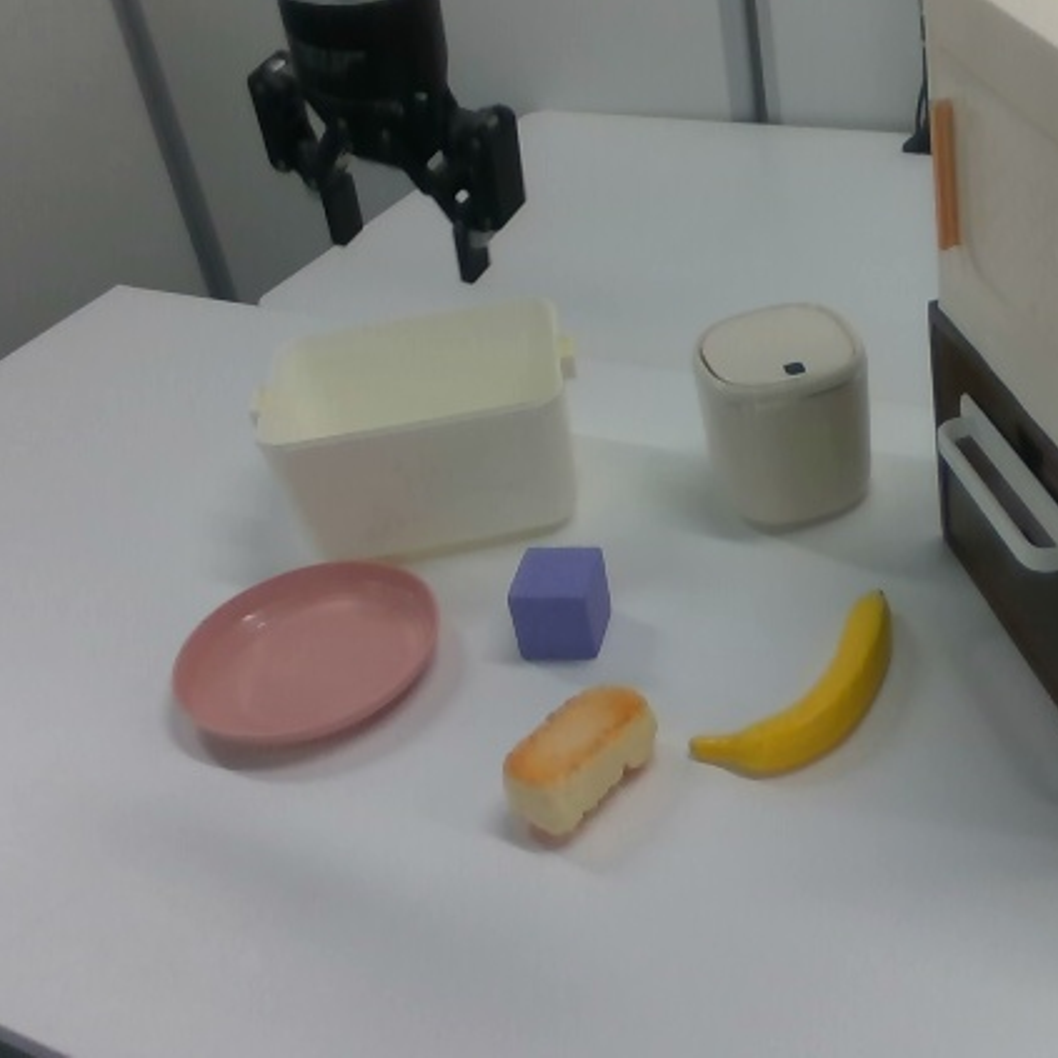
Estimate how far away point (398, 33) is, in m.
0.704
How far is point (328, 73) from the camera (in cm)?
71.2
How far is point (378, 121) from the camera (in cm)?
75.7
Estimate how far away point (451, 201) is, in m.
0.774
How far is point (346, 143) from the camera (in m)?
0.770
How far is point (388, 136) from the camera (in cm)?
75.0
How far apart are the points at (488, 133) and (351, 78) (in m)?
0.069
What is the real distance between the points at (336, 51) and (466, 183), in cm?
10.9
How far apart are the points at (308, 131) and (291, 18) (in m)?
0.115
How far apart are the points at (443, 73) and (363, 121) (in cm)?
5.2
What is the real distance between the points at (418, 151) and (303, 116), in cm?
8.4
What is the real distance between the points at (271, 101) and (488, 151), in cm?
12.8
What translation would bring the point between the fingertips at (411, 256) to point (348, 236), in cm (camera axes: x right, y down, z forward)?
-3.6, -1.2, 0.5
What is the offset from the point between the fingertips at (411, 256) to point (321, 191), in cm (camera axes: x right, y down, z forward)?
-4.3, -3.1, -2.4
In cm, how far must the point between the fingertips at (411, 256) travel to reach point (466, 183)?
6.6
